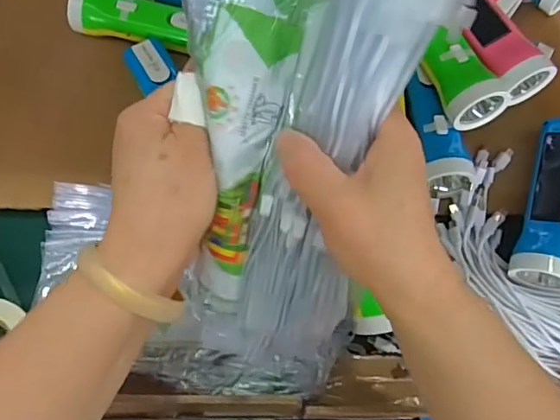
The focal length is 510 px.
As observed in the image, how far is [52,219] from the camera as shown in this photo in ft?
1.514

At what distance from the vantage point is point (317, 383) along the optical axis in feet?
1.412

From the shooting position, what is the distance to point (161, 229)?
269mm

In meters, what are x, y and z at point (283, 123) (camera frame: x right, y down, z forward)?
(0.002, -0.049, 0.285)

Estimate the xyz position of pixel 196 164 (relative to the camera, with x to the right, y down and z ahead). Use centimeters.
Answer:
(-4.5, -2.5, 27.1)

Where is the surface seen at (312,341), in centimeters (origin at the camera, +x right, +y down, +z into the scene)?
(2.6, 10.6, 42.5)

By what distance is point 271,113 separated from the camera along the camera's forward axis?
11.12 inches

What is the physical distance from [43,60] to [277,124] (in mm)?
377

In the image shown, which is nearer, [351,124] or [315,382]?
[351,124]

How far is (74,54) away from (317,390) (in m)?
0.421

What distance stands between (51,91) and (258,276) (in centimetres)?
36.4

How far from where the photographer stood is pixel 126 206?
269mm

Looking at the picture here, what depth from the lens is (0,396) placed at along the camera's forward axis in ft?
0.887

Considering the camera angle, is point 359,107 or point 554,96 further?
point 554,96

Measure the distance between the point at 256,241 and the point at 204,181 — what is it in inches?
1.94

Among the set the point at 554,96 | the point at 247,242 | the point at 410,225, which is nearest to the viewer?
the point at 410,225

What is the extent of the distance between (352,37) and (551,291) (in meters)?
0.328

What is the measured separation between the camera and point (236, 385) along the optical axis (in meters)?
0.436

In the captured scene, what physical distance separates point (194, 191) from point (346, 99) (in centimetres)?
9.3

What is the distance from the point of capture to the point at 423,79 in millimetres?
480

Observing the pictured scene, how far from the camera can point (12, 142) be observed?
20.10 inches

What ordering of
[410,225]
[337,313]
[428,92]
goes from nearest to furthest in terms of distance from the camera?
[410,225] → [337,313] → [428,92]
